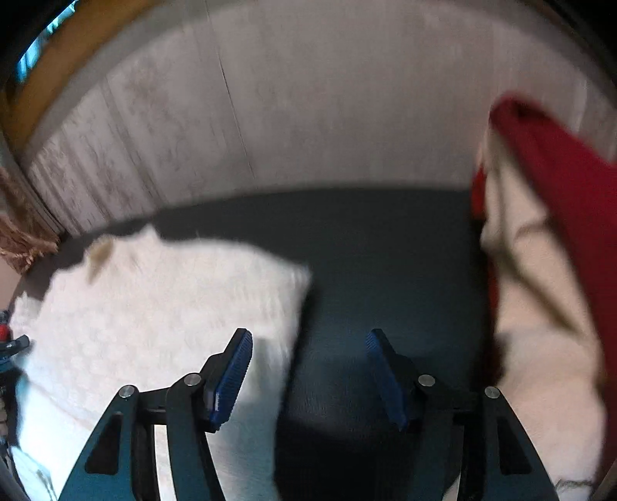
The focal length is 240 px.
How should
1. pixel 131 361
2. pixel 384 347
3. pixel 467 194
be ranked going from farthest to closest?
1. pixel 467 194
2. pixel 131 361
3. pixel 384 347

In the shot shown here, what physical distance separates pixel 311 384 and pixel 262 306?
6.3 cm

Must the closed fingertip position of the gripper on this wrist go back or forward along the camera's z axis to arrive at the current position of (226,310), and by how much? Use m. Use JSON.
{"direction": "forward", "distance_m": 0.031}

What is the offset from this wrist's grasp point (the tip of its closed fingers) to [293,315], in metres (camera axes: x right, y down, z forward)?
(-0.010, -0.003, 0.022)

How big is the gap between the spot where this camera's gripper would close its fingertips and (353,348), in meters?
0.030

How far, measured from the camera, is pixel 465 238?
0.171 m

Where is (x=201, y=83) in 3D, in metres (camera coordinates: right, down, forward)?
(-0.096, -0.163, 0.153)

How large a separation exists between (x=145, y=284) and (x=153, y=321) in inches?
1.86

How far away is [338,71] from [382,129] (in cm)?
6.7

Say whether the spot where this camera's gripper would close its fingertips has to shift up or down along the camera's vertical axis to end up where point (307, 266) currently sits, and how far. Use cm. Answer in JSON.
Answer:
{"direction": "up", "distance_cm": 3.4}

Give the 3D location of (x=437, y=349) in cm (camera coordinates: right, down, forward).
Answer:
(7.9, 5.2, 12.2)

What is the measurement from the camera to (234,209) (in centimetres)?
23.8

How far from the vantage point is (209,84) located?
15.5cm

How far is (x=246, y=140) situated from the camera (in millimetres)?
202

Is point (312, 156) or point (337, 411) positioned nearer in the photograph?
point (337, 411)

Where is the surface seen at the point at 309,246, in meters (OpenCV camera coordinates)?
(0.002, -0.014, 0.190)

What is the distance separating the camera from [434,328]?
13.1 cm

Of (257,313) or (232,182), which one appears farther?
(232,182)

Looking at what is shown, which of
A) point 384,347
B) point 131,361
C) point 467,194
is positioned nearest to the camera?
point 384,347

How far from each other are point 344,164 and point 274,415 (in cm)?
21.8

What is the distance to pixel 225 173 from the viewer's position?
0.231m

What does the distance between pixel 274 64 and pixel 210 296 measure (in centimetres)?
19.8

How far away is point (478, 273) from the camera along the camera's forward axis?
0.149 metres

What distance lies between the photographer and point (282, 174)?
0.232 m

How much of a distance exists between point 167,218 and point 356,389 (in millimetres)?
268

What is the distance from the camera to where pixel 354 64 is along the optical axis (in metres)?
0.141

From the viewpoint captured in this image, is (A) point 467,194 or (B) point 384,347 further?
(A) point 467,194
